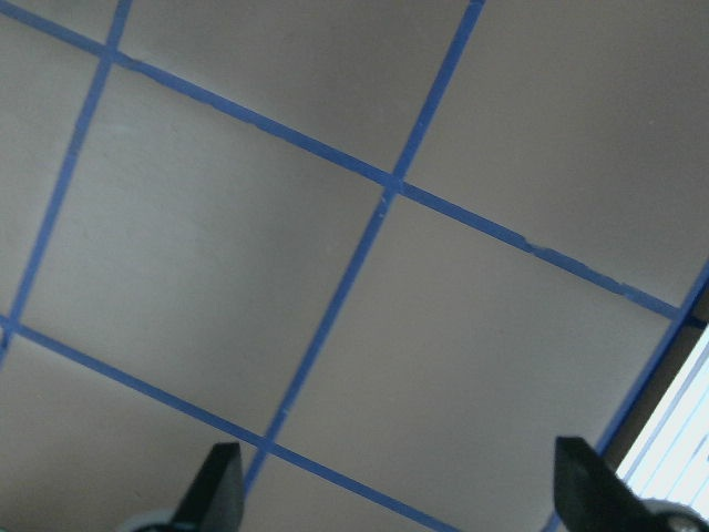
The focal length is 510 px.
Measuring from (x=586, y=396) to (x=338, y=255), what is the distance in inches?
8.89

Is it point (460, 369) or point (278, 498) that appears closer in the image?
point (460, 369)

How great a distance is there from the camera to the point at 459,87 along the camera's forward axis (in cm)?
37.3

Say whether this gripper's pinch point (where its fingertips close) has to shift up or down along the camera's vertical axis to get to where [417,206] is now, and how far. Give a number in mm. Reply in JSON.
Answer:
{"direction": "up", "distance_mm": 103}

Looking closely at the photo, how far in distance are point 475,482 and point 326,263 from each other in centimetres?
22.1

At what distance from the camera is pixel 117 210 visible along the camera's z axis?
41.0 cm

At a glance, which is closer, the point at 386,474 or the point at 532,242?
the point at 532,242

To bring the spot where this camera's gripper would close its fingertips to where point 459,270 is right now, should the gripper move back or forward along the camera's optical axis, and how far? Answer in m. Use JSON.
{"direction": "forward", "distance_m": 0.236}

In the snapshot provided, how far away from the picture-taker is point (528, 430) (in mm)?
413

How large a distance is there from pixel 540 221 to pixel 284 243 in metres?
0.197

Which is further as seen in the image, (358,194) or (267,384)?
(267,384)

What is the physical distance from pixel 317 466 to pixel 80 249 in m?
0.265

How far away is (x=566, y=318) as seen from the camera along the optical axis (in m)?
0.396

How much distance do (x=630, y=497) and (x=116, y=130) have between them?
16.17 inches

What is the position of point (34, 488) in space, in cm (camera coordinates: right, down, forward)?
(-29.5, 20.4, 46.0)

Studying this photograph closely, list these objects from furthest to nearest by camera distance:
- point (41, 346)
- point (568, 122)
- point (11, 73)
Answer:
point (41, 346)
point (11, 73)
point (568, 122)

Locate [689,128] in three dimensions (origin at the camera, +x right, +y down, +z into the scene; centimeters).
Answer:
(23.5, -9.6, 36.5)

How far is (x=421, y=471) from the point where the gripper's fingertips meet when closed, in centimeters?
29.3

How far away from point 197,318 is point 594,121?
1.116ft

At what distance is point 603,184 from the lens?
377 mm

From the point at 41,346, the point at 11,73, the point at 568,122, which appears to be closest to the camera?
the point at 568,122

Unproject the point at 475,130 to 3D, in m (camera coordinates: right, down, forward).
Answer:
(0.084, -0.097, 0.377)

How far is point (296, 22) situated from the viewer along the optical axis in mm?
375

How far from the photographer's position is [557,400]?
407mm

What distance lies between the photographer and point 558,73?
366 millimetres

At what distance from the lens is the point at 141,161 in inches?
15.80

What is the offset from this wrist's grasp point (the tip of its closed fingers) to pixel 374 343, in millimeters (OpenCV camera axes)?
(0, 4, 251)
